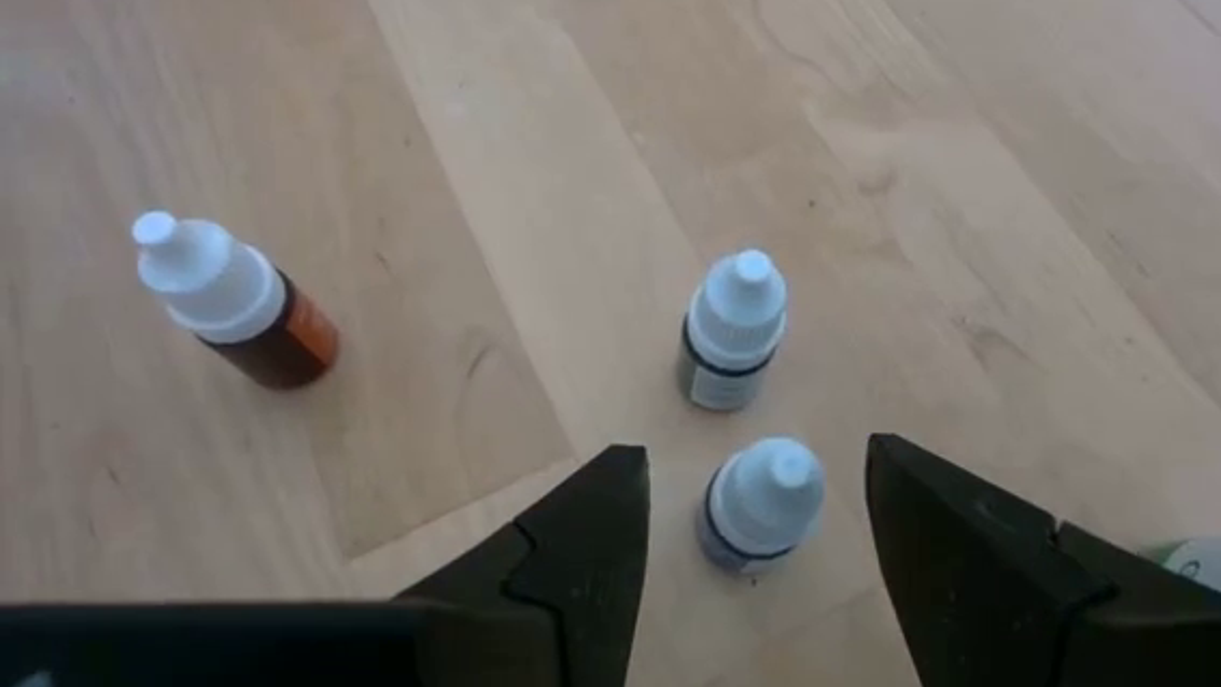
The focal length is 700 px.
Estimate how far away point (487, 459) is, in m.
0.14
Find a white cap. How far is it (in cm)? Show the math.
Location: (212, 276)
Endpoints: (175, 316), (229, 233)
Size in pixels = √((229 − 175)² + (316 − 233)²) = 99 px
Actual size ≈ 1.7 cm
Distance = focal length × actual size ÷ size in pixels = 700 × 1.7 ÷ 99 = 12.0 cm
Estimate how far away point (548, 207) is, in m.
0.17
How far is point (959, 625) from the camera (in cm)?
7.7
